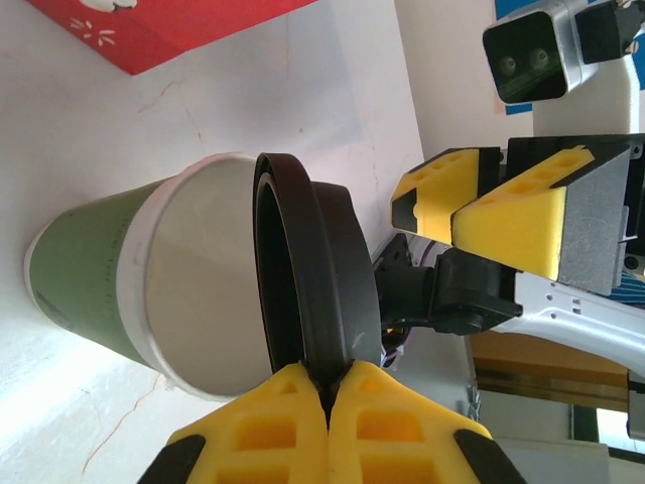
Operator: How far back from the lens is the point at (155, 100)? Answer in a sentence.
Robot: That's 23.6 cm.
Operator: For the point at (50, 96) and the point at (487, 166), whose distance to the camera is larger? Tell me briefly.
Robot: the point at (487, 166)
Operator: Seen from the camera, which is farther off, the point at (341, 212) or the point at (446, 162)? Answer in a sentence.
Robot: I'd go with the point at (446, 162).
Operator: What's the as-the-crow-flies distance from the point at (50, 96) to the point at (487, 166)? Tell me briefly.
Robot: About 22.5 cm apart.
